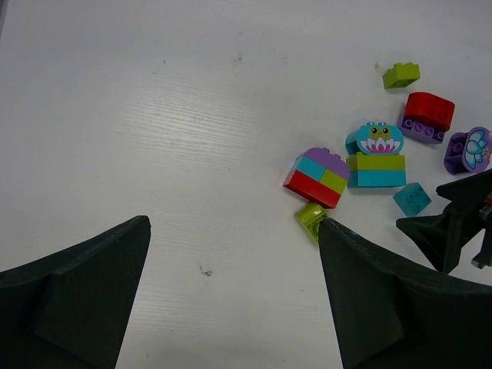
With x growing to the right, is centre_x minus the little teal brick located at (412, 199)'s x less than zero?
yes

To shift a digital zoom from framing the small lime green brick located at (402, 74) to framing the purple brick located at (320, 155), which horizontal direction must the view pan in the image, right or left?
left

Suppose the purple brick located at (320, 155) and the little teal brick located at (412, 199) switched positions. On which side of the little teal brick located at (412, 199) would the purple brick located at (320, 155) then be, right or left?
right

Where should a highlight box go to cover the small lime green brick located at (402, 74), left or right?
right

